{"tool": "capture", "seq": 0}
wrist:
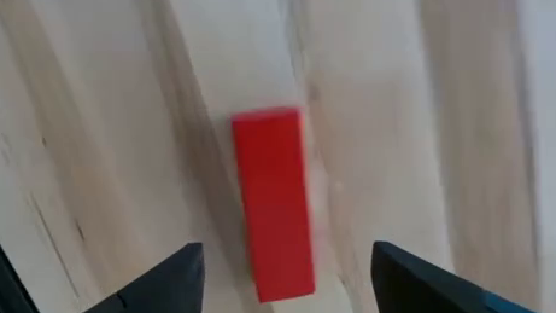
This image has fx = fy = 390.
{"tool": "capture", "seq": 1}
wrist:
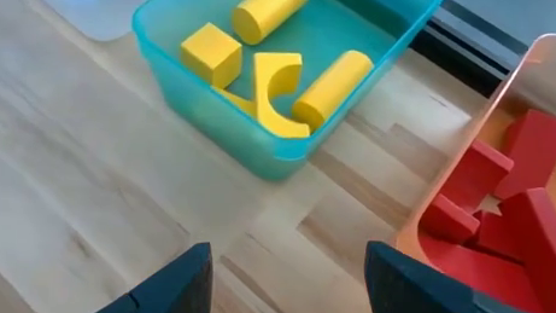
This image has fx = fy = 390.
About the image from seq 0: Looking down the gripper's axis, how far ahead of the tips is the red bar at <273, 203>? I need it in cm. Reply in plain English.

4.4 centimeters more.

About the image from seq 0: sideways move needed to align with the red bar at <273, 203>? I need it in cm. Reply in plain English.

Something like 0.4 centimeters to the left.

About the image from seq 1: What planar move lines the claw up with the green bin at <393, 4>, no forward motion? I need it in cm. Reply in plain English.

Correction is 9.5 centimeters to the right and 8.6 centimeters up.

